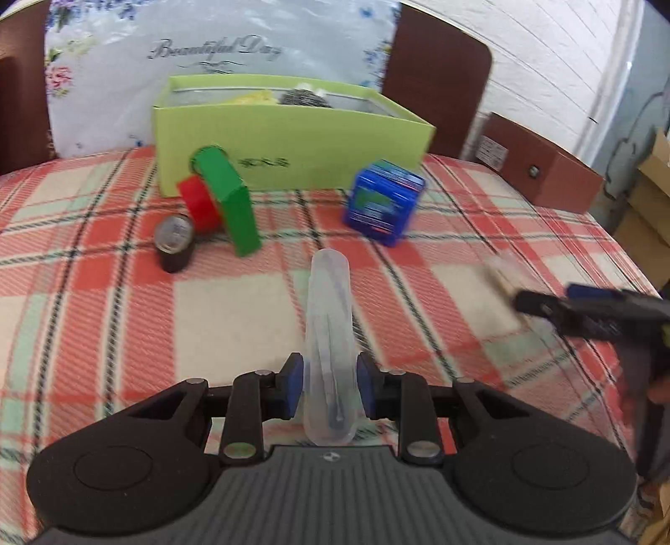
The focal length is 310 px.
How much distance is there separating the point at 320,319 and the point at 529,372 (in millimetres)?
170

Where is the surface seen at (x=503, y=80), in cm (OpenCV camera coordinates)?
(34.5, -40.4, 45.0)

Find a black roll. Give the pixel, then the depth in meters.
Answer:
[174, 243], 0.192 meters

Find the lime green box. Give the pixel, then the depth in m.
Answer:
[293, 143], 0.259 m

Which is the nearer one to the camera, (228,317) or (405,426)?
(405,426)

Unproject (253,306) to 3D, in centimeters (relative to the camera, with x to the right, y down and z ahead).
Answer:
(-4.9, 1.5, 19.3)

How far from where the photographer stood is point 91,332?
5.88 inches

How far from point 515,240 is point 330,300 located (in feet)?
0.97

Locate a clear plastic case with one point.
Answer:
[330,336]

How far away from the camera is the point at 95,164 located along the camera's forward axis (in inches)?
11.00

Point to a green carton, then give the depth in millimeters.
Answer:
[235, 210], 190 millimeters

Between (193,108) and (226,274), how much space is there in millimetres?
136

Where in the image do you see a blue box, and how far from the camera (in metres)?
(383, 206), 0.247 metres

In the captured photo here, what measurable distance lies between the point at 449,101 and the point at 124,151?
0.51 metres

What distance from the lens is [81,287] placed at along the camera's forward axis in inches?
6.58

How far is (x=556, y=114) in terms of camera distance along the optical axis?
53.9 cm

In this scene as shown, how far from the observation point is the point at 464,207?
0.37 m

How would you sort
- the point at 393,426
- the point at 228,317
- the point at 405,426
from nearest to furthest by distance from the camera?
the point at 405,426, the point at 393,426, the point at 228,317

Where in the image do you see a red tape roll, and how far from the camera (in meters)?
[199,206], 0.202 meters

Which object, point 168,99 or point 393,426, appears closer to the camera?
point 393,426

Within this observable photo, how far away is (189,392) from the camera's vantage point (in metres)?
0.09

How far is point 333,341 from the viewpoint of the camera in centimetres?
16.1

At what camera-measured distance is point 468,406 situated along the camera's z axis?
76 millimetres
